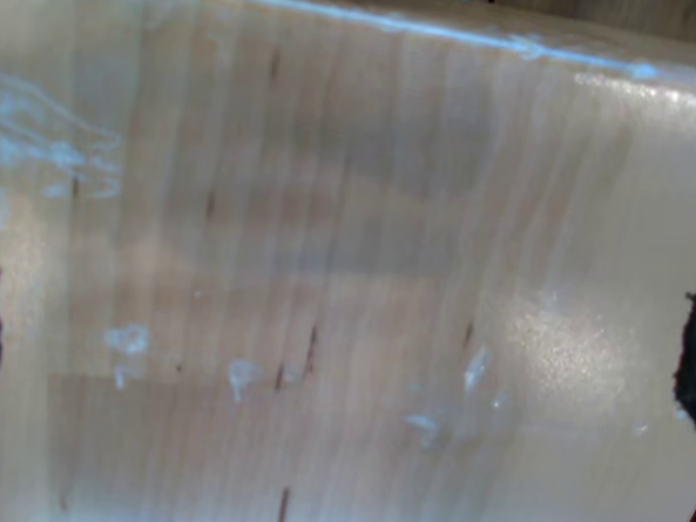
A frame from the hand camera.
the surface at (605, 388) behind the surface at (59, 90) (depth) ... 2.5 cm
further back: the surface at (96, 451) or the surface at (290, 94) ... The surface at (96, 451)
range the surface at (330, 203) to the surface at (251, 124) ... 1.4 cm
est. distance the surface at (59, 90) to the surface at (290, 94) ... 2.6 cm
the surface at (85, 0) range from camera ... 7.7 cm
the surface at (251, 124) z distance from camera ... 8.4 cm
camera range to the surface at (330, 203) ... 8.9 cm
